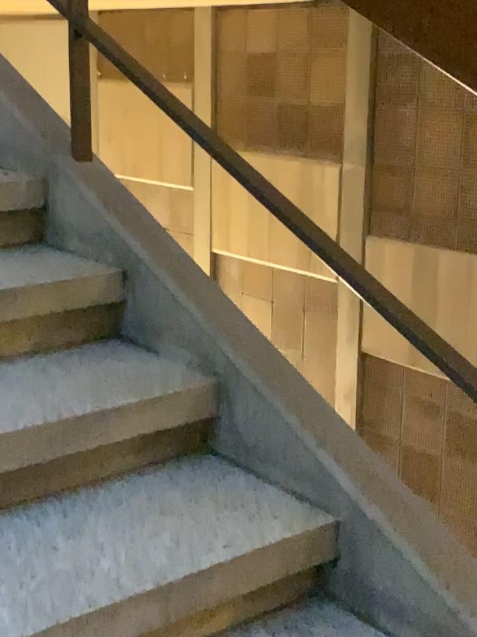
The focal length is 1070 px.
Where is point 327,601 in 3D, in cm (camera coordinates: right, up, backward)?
(15, -48, -182)

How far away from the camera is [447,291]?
479 cm

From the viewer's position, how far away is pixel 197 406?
1.98 metres

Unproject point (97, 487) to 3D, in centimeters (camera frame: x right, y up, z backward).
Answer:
(-25, -29, -187)

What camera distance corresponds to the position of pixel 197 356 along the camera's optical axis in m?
2.03

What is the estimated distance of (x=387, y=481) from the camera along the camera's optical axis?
1.82 meters

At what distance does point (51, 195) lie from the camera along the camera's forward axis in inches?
92.2

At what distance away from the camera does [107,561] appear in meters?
1.61

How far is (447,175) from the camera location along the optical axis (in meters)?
4.69

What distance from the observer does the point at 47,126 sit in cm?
240

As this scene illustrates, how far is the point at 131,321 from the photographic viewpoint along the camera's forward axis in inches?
85.4

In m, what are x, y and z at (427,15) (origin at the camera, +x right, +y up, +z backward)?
(0.27, 0.43, -1.52)
